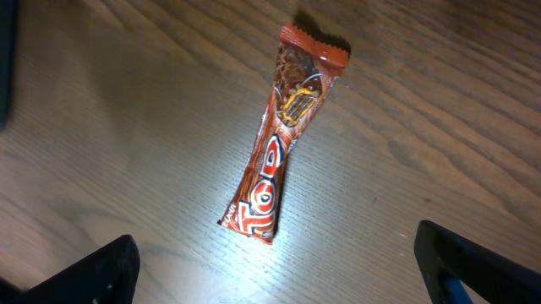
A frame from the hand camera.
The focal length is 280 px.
> The red-brown chocolate bar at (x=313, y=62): lateral and vertical shift needed to align the TCP in mm?
right 31 mm; up 48 mm
> From the tips of the fingers, how far forward along the approach axis is the red-brown chocolate bar in mm?
127 mm
